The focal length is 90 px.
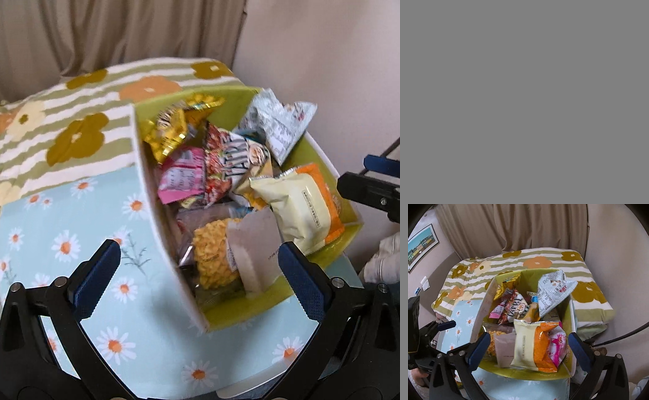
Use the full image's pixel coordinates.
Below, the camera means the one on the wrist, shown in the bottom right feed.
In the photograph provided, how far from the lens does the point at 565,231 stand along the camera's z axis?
82.9 cm

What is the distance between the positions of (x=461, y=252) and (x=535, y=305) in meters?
1.884

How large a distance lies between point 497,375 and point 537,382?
0.141m

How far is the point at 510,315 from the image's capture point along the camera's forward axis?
0.228m

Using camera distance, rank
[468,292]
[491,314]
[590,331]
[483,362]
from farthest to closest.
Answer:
1. [468,292]
2. [590,331]
3. [491,314]
4. [483,362]

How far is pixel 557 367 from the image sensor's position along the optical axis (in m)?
0.156

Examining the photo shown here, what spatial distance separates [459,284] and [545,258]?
3.536ft

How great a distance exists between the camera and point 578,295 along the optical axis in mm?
512

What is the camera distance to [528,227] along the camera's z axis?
895 mm

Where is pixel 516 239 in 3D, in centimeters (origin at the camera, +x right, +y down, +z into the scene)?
(-17.0, -93.6, 103.1)

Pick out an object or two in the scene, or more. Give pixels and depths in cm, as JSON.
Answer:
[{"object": "light blue daisy cloth", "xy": [463, 312], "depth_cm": 43.5}, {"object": "striped flower-print quilt", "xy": [543, 264], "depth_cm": 82.6}, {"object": "silver packet", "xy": [552, 293], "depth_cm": 20.6}, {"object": "green-lined box", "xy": [566, 324], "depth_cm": 23.0}]

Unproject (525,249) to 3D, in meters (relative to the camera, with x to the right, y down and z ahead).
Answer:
(-0.045, -0.740, 1.033)

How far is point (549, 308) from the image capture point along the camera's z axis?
213 mm

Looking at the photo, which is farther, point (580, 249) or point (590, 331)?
point (580, 249)

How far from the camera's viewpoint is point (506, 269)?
889mm

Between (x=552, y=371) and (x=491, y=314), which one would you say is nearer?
(x=552, y=371)

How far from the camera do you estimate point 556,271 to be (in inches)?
9.95

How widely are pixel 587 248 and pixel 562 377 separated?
4.437 ft
